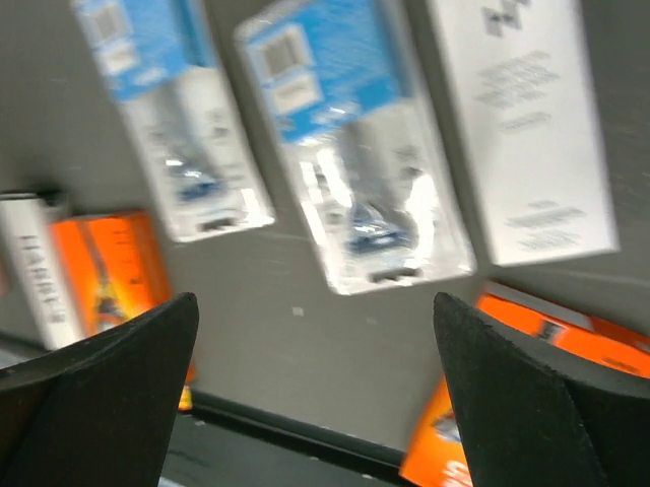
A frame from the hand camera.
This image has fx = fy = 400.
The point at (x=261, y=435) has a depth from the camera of 0.403 m.
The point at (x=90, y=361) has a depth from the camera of 0.083 m.
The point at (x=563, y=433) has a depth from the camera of 0.071 m.
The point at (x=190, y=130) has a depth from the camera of 0.303 m.
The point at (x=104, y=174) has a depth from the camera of 0.357 m.
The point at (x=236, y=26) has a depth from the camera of 0.264 m.
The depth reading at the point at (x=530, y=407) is 0.081 m.
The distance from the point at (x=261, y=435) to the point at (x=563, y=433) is 0.384 m.
